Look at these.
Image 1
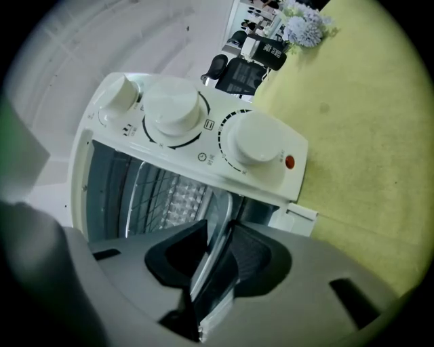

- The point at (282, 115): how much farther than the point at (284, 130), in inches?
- Roughly 4.2 inches.
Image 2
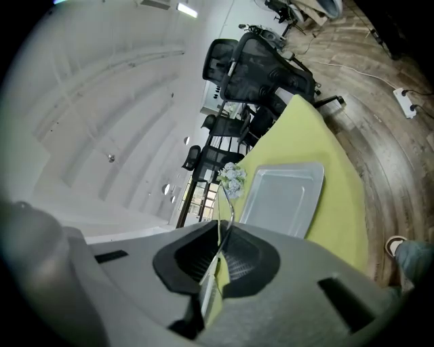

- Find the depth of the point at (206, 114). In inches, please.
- Somewhere near 223.2 inches.
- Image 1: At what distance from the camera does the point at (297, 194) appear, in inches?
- I'd estimate 3.4 inches.
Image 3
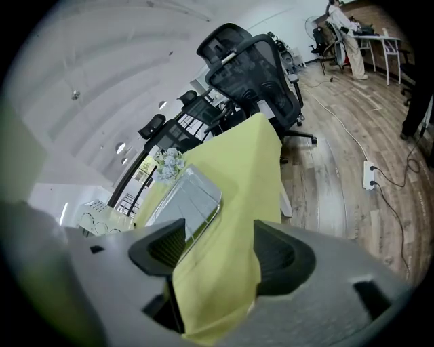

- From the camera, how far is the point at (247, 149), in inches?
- Estimated at 7.9 inches.
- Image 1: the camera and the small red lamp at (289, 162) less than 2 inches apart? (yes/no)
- no
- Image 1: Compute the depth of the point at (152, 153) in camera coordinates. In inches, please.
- 2.7 inches.
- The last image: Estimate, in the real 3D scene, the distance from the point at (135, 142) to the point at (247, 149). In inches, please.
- Close to 252.6 inches.
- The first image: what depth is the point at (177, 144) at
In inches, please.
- The point at (177, 144) sits about 2.7 inches away.
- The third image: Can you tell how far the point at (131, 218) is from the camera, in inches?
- The camera is 17.7 inches from the point at (131, 218).
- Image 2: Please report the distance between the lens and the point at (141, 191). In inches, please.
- Roughly 153.5 inches.
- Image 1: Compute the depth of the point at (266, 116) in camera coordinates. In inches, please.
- Roughly 2.6 inches.
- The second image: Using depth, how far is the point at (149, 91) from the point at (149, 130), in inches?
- Straight line: 59.5 inches.
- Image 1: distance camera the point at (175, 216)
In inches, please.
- Roughly 12.4 inches.
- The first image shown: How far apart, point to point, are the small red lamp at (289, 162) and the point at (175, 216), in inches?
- Close to 13.8 inches.
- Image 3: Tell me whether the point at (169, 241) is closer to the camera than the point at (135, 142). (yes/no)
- yes
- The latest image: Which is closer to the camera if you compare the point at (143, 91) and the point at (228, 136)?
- The point at (228, 136) is nearer the lens.
